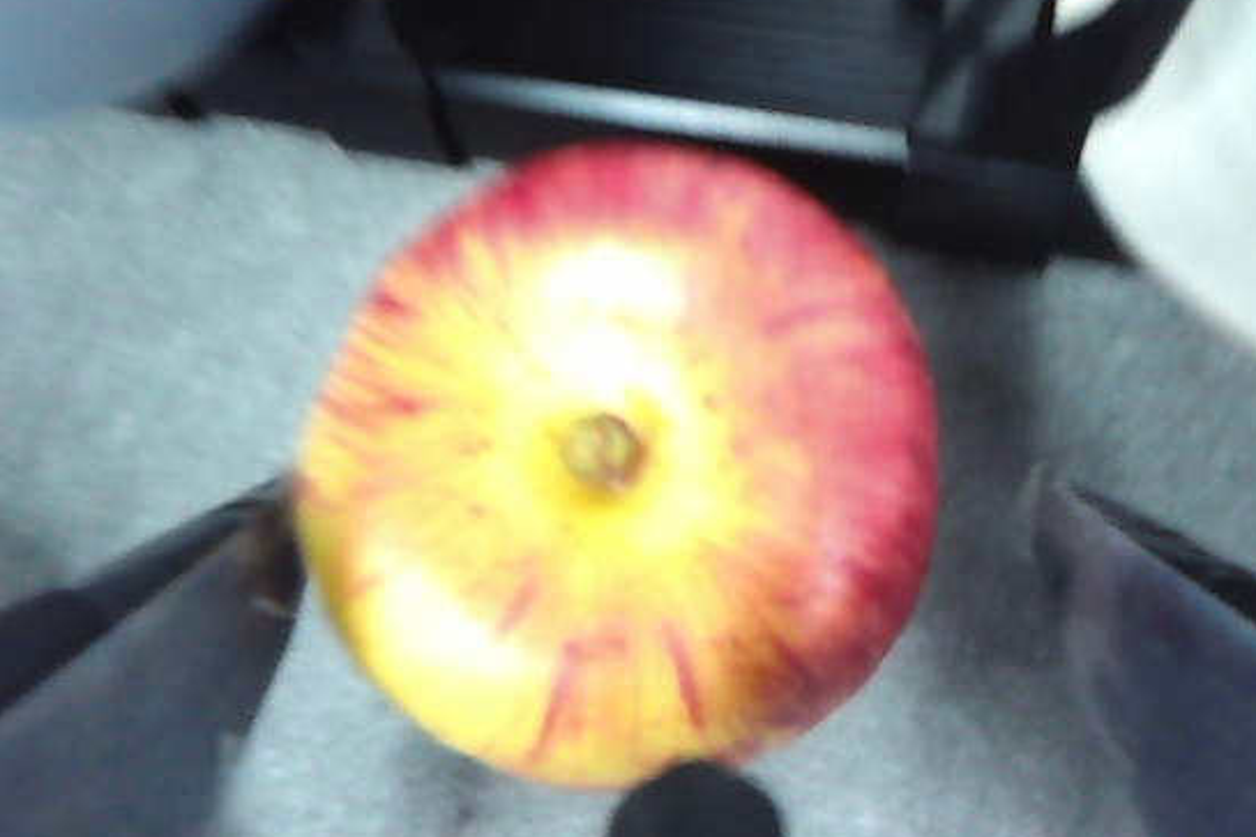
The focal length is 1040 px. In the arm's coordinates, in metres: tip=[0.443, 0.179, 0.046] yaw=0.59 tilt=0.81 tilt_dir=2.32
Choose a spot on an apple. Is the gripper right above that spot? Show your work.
Apple: at (616, 460)
Spot straight below the gripper: (678, 494)
Gap right in the picture ≈ -0.001 m
Gap up in the picture ≈ -0.005 m, ignoring height (the point only appears above the landing spot because of the viewpoint)
Picture right, in the arm's axes = (cos(yaw), sin(yaw)) = (cos(0.59), sin(0.59)) = (0.831, 0.556)
Picture up, in the arm's axes = (-sin(yaw), cos(yaw)) = (-0.556, 0.831)
Move = gap right × picture right + gap up × picture up = -0.001 × (0.831, 0.556) + (-0.005) × (-0.556, 0.831) = (0.002, -0.005) m
Goal = tip + move = (0.443, 0.179) + (0.002, -0.005) = (0.445, 0.174) m
Length of the move = √(0.002² + (-0.005)²) = 0.005 m
Lined up (within 0.02 m)? 0.005 < 0.02, so yes
